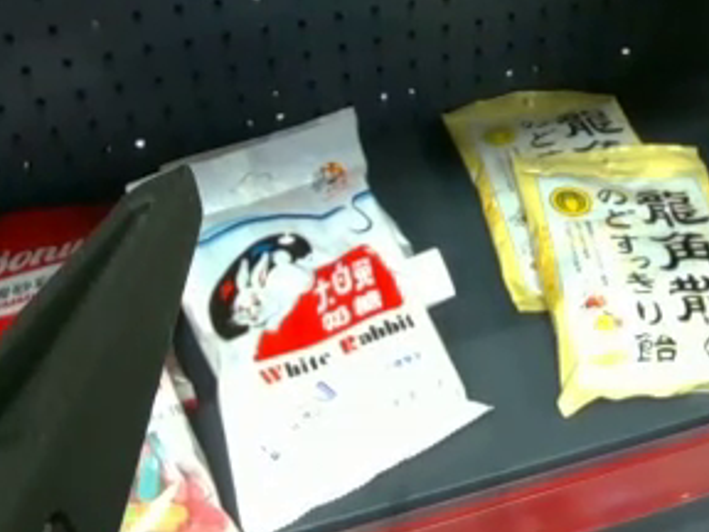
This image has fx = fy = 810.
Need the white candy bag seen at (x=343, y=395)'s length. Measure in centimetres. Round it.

21

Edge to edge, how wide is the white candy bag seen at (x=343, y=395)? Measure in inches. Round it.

5

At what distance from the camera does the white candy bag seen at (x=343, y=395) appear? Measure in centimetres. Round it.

42

